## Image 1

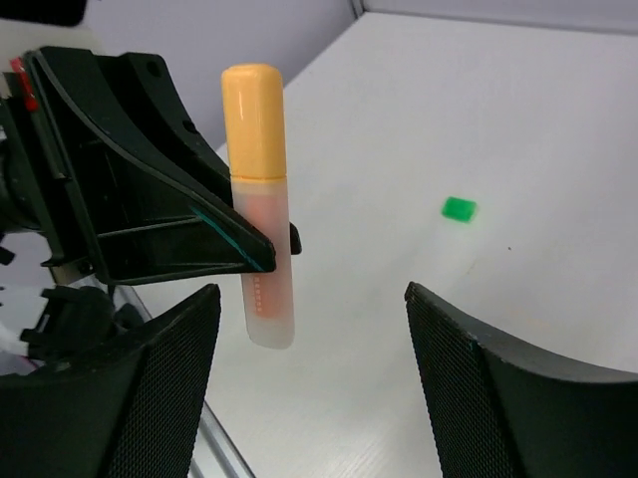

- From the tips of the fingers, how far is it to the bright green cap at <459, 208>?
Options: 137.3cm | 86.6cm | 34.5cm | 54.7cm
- 34.5cm
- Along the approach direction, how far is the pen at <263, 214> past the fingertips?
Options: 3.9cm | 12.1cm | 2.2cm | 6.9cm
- 2.2cm
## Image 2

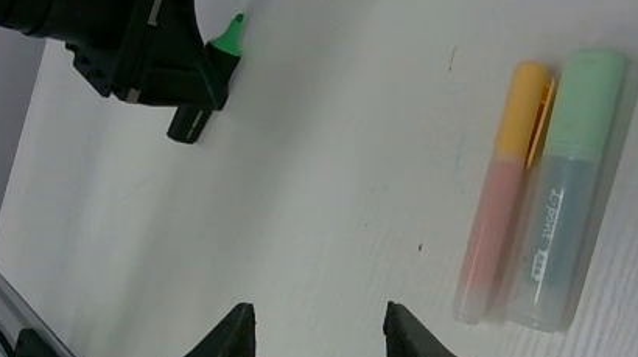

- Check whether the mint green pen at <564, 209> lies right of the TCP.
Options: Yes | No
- Yes
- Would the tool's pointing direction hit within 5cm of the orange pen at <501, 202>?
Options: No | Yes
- No
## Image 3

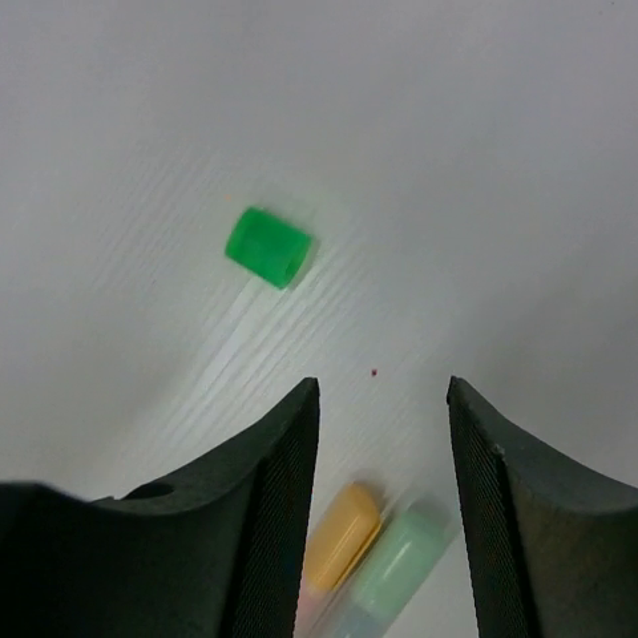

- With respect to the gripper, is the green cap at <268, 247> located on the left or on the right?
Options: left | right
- left
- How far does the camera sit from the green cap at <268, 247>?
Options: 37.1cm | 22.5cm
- 22.5cm
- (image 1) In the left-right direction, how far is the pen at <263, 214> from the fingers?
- 1.8cm left.
